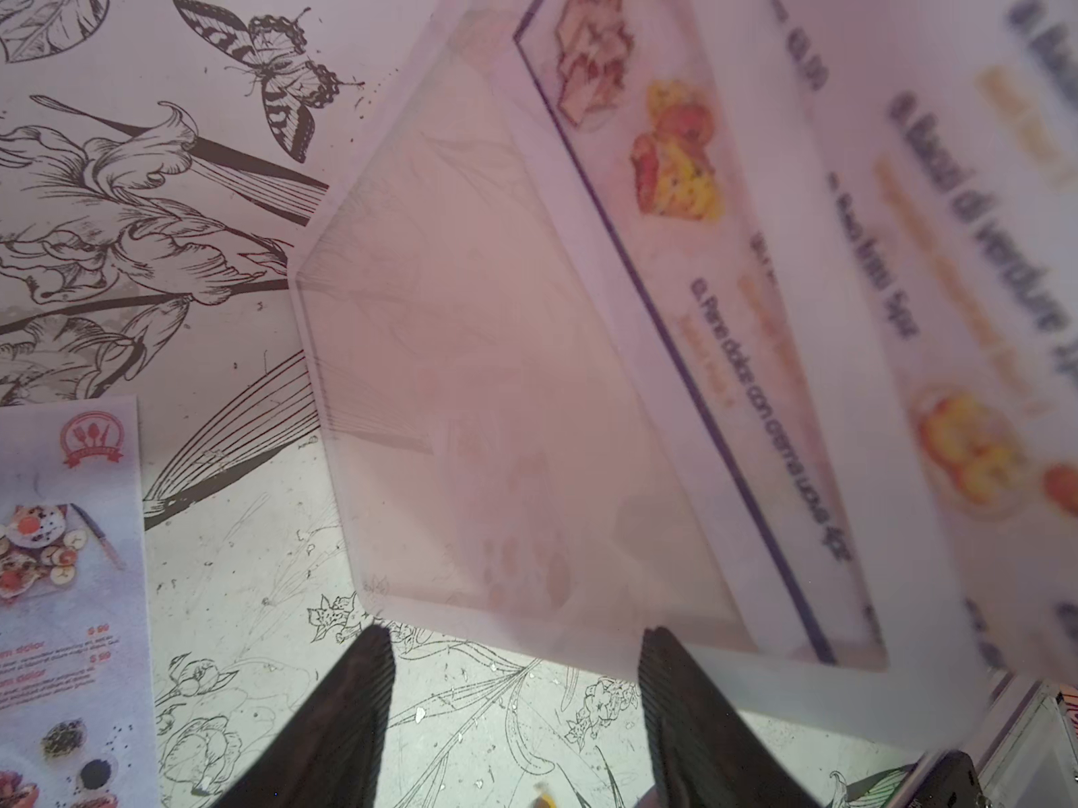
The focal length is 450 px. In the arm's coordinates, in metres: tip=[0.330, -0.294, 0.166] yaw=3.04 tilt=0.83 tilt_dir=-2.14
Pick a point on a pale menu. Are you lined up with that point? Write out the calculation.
Pale menu: at (15, 593)
Where the gripper would land if it went straight down: (387, 577)
Gap right in the image ≈ -0.139 m
Gap up in the image ≈ 0.001 m
Image right, in the arm's axes = (cos(yaw), sin(yaw)) = (cos(3.04), sin(3.04)) = (-0.995, 0.101)
Image up, in the arm's axes = (-sin(yaw), cos(yaw)) = (-0.101, -0.995)
Move = gap right · image right + gap up · image up = -0.139 · (-0.995, 0.101) + 0.001 · (-0.101, -0.995) = (0.138, -0.015) m
Target = tip + move = (0.330, -0.294) + (0.138, -0.015) = (0.468, -0.309) m
Distance to move = √(0.138² + (-0.015)²) = 0.139 m
Lined up (within 0.02 m)? 0.139 ≥ 0.02, so no
